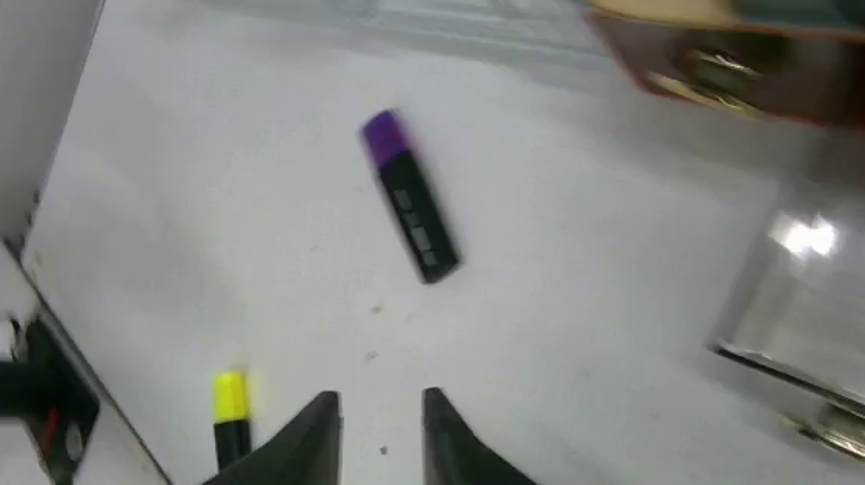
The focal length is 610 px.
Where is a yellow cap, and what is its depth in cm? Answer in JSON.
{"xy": [231, 402], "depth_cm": 41.0}
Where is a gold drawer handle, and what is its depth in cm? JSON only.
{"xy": [749, 111], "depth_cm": 23.3}
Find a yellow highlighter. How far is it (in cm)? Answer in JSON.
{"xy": [234, 442], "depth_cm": 40.2}
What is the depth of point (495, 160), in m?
0.308
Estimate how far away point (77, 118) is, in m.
0.657
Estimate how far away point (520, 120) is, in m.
0.301
